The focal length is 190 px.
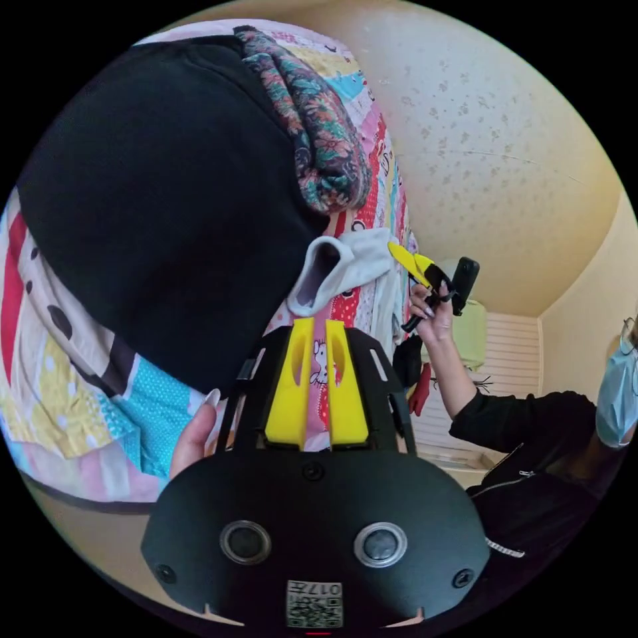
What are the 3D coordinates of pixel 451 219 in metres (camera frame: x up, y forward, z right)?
(1.022, 1.377, 1.248)

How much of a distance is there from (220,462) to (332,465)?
1.41 inches

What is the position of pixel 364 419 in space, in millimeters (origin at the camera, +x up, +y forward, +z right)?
(-37, 68, 17)

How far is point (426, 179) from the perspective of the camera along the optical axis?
1113 millimetres

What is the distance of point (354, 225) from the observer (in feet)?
1.226

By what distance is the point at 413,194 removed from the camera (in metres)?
1.288

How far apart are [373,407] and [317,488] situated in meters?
0.039

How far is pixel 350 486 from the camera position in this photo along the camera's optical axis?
0.042 metres

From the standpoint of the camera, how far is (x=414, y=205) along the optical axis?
1.385m

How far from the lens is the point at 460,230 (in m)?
1.445

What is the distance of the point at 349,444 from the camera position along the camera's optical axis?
0.199 ft

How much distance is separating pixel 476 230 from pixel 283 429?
7.426 ft

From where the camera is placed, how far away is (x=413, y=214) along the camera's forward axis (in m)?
1.484

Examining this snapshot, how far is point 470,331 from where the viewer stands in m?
2.347

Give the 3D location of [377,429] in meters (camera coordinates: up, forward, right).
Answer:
(-0.039, 0.063, 0.021)
